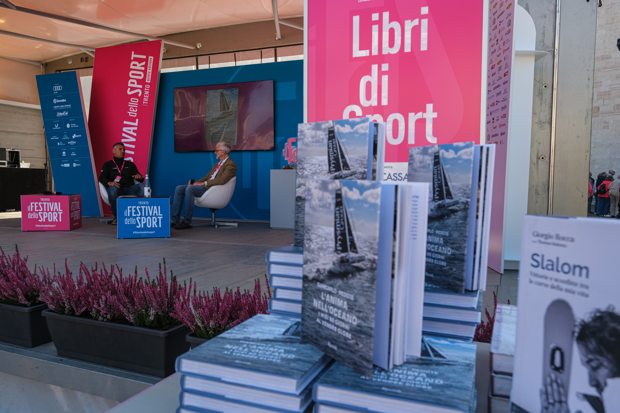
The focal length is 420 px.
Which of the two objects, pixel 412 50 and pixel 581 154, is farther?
pixel 581 154

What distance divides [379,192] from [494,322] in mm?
451

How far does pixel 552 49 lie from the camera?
3.44 m

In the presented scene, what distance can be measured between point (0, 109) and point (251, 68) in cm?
792

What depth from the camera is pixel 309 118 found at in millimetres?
2242

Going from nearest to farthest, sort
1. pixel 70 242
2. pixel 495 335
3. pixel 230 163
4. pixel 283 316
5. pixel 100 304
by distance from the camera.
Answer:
pixel 495 335 < pixel 283 316 < pixel 100 304 < pixel 70 242 < pixel 230 163

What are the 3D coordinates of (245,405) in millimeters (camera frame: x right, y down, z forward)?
(-90, 278, 590)

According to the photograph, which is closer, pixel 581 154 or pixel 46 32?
pixel 581 154

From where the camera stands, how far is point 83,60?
404 inches

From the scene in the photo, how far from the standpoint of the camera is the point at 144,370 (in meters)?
1.34

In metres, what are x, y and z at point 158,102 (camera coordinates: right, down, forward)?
(-2.83, -1.95, 7.91)

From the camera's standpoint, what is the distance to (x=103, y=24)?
26.2ft

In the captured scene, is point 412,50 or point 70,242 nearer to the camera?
point 412,50

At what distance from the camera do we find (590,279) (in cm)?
43

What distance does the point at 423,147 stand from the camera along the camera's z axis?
0.84 meters

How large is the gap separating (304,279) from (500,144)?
2.89 m

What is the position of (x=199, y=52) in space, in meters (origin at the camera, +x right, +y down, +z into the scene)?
(-2.39, -3.33, 9.14)

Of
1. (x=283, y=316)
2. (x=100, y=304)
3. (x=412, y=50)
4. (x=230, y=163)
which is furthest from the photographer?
(x=230, y=163)

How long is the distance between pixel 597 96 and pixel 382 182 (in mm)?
18740

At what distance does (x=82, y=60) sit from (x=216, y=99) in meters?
5.11

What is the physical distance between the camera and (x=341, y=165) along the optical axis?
32.6 inches

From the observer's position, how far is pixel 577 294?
1.43ft

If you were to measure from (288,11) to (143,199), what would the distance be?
4.57 metres
